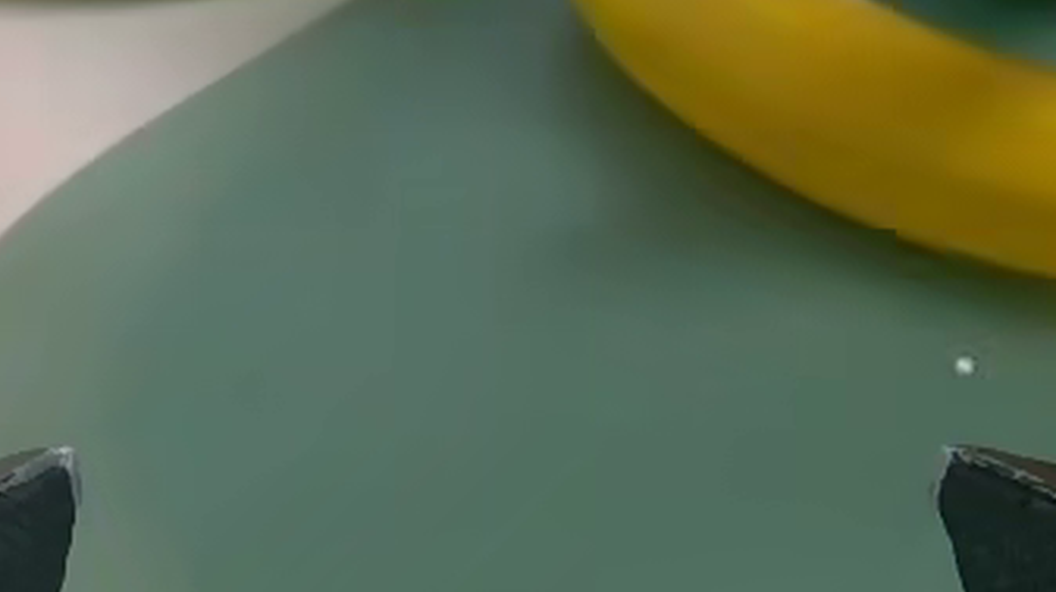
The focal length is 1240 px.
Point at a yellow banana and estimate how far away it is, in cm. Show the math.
Location: (954, 145)
Opposite edges: (919, 241), (993, 54)
Span in pixels = √((993 - 919)² + (241 - 54)²) = 201 px
Actual span ≈ 3.1 cm
Depth = focal length × actual span / span in pixels = 1240 × 3.1 / 201 = 19.1 cm
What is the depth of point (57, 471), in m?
0.10
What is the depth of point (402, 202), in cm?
21.6
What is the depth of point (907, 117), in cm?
19.3
